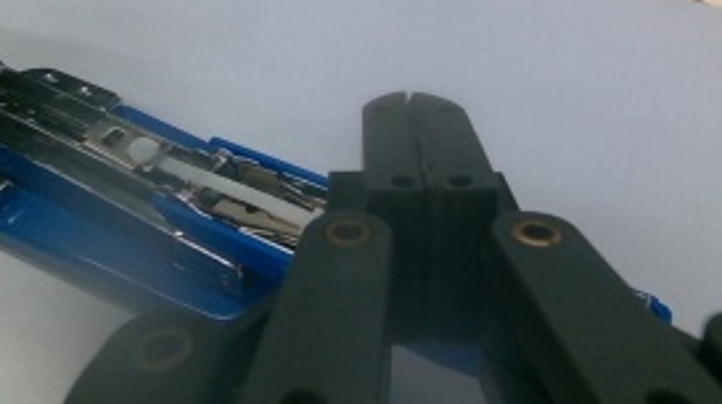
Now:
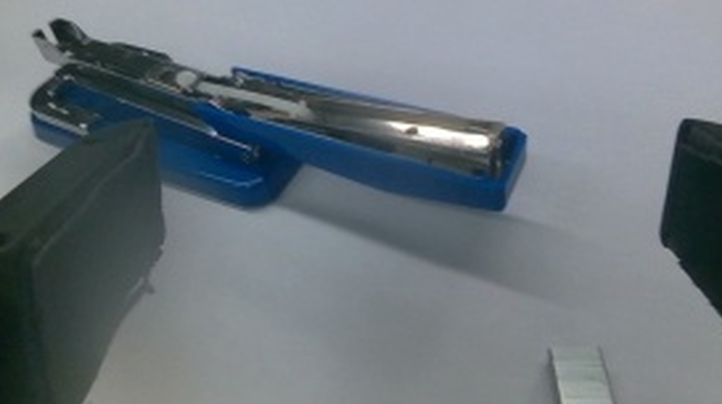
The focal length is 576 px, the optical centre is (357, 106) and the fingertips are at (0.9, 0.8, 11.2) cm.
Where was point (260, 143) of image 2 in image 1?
[245, 261]
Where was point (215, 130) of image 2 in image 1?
[180, 231]
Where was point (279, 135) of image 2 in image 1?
[279, 260]
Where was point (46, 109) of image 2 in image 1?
out of view
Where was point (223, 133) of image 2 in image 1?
[191, 236]
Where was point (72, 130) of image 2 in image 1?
out of view
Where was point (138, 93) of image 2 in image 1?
[70, 159]
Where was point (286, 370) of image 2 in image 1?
out of view
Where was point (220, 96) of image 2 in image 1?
[192, 183]
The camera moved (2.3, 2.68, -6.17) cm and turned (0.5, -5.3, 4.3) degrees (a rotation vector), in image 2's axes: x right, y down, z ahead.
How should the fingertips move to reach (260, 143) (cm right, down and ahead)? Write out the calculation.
In image 1: (245, 261)
Lens distortion: small
Corrected for the turn = (245, 261) rotated by (-0.5, 5.3, -4.3) degrees = (311, 270)
Shift in y = 270 - 143 = 127 px
Pixels from centre = 270 - 106 = 164 px
Depth = (focal length * move down - pixels from centre * move ahead) / shift = (576 * 2.68 - 164 * (-6.17)) / 127 = (1543.68 - (-1011.88)) / 127 = 2555.56 / 127 = 20.1 cm
Right of the camera = (x - centre x) * depth / focal length = (260 - 357) * 20.1 / 576 = -3.4 cm
Down from the camera = (y - centre y) * depth / focal length = (143 - 106) * 20.1 / 576 = 1.3 cm
Offset = (right, down, depth) - fingertips = (-3.4, 1.3, 20.1) - (0.9, 0.8, 11.2) = (-4.3, 0.5, 8.9) cm
If I closed now, would that point be between the fingertips? no
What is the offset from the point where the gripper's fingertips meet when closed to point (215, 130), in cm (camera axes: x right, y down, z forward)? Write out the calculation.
In image 1: (180, 231)
Lens distortion: small
Corrected for the turn = (180, 231) rotated by (-0.5, 5.3, -4.3) degrees = (246, 244)
Shift in y = 244 - 130 = 114 px
Pixels from centre = 244 - 106 = 138 px
Depth = (focal length * move down - pixels from centre * move ahead) / shift = (576 * 2.68 - 138 * (-6.17)) / 114 = (1543.68 - (-851.46)) / 114 = 2395.14 / 114 = 21.0 cm
Right of the camera = (x - centre x) * depth / focal length = (215 - 357) * 21.0 / 576 = -5.2 cm
Down from the camera = (y - centre y) * depth / focal length = (130 - 106) * 21.0 / 576 = 0.9 cm
Offset = (right, down, depth) - fingertips = (-5.2, 0.9, 21.0) - (0.9, 0.8, 11.2) = (-6.1, 0.1, 9.8) cm
If I closed now, would that point be between the fingertips? no
